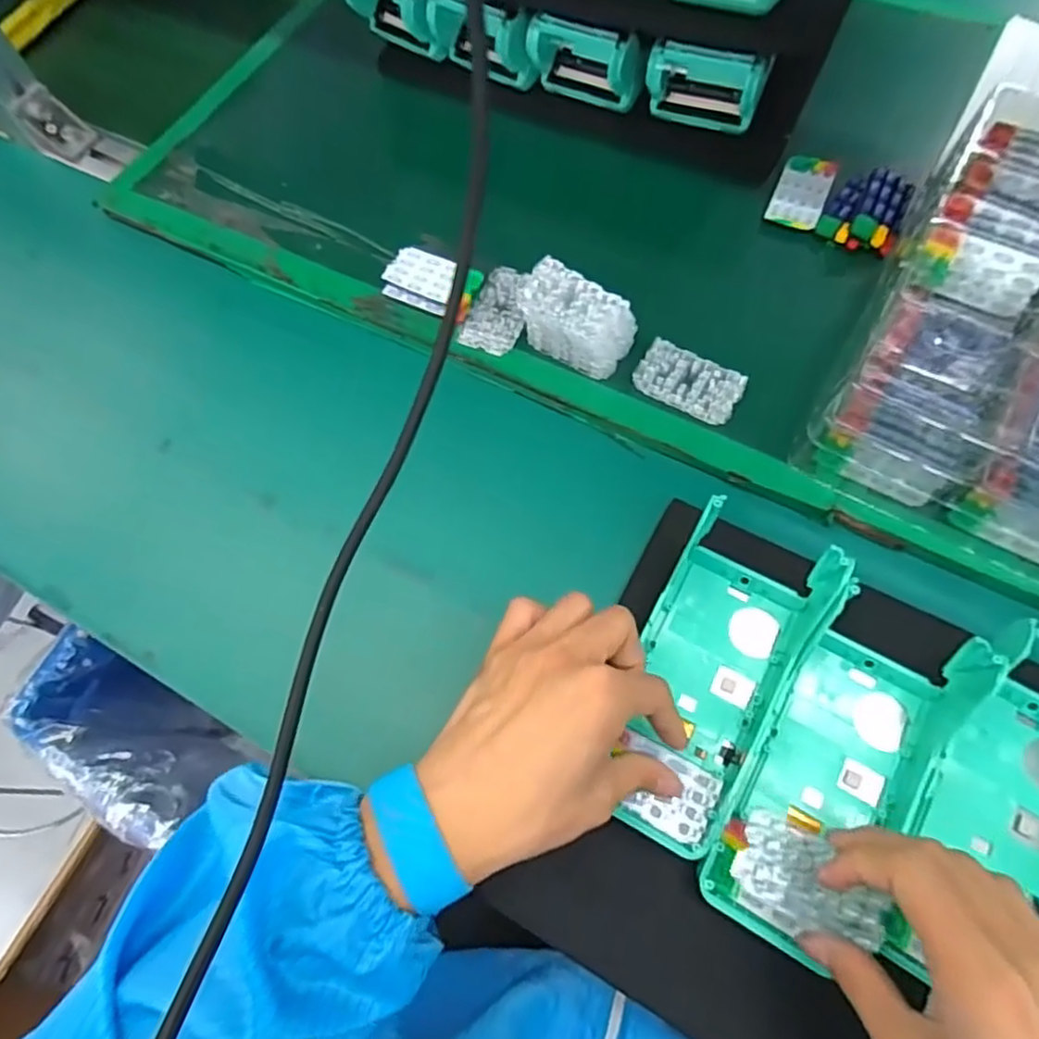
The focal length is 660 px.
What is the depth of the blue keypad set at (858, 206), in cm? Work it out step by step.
Edge pixels: (884, 167), (847, 250)
Real size ≈ 6.5 cm
Size in the image = √((884 − 847)² + (250 − 167)²) = 91 px
Depth = focal length × real size / size in the image = 660 × 6.5 / 91 = 47.1 cm
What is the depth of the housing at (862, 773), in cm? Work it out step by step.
Edge pixels: (960, 639), (816, 973)
Real size ≈ 17.7 cm
Size in the image = √((960 − 816)² + (973 − 639)²) = 364 px
Depth = focal length × real size / size in the image = 660 × 17.7 / 364 = 32.1 cm
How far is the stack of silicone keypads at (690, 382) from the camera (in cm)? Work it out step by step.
Edge pixels: (639, 361), (736, 405)
Real size ≈ 7.0 cm
Size in the image = √((736 − 639)² + (405 − 361)²) = 107 px
Depth = focal length × real size / size in the image = 660 × 7.0 / 107 = 43.2 cm
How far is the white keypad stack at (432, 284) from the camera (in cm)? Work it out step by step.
Edge pixels: (385, 267), (472, 299)
Real size ≈ 6.6 cm
Size in the image = √((472 − 385)² + (299 − 267)²) = 93 px
Depth = focal length × real size / size in the image = 660 × 6.6 / 93 = 46.8 cm
